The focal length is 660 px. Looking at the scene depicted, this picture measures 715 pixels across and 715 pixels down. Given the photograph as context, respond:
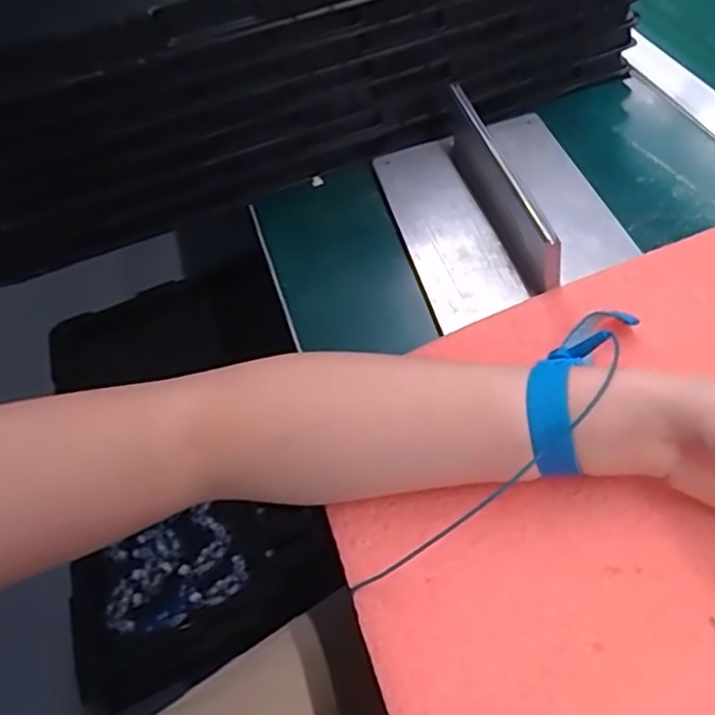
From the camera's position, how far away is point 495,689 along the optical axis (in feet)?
0.928

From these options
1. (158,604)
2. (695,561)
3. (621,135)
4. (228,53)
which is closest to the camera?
(695,561)

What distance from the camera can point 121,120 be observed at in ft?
1.467

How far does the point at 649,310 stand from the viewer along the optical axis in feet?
1.170

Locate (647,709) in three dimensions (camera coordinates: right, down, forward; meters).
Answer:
(0.117, 0.139, 0.262)

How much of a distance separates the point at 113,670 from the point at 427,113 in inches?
24.34

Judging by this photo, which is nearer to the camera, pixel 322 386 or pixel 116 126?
pixel 322 386

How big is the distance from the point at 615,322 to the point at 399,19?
260mm

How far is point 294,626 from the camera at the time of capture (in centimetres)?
57.4

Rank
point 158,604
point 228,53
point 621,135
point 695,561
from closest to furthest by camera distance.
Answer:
point 695,561 → point 228,53 → point 621,135 → point 158,604

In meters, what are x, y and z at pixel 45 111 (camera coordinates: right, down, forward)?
(-0.185, -0.153, 0.431)

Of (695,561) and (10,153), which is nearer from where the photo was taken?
(695,561)

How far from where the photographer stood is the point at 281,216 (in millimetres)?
509

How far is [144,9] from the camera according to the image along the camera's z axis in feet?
1.359

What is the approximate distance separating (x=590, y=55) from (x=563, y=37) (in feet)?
0.116

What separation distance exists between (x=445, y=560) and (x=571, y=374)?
0.105 meters

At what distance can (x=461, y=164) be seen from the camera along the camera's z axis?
0.482 meters

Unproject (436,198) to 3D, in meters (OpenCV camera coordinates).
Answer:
(0.059, -0.117, 0.466)

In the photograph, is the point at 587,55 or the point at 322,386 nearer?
the point at 322,386

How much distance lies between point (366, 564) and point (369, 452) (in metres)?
0.052

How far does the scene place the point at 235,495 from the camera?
346 mm

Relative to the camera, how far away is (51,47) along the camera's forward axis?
0.405 metres

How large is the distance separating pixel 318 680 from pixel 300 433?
0.970 ft
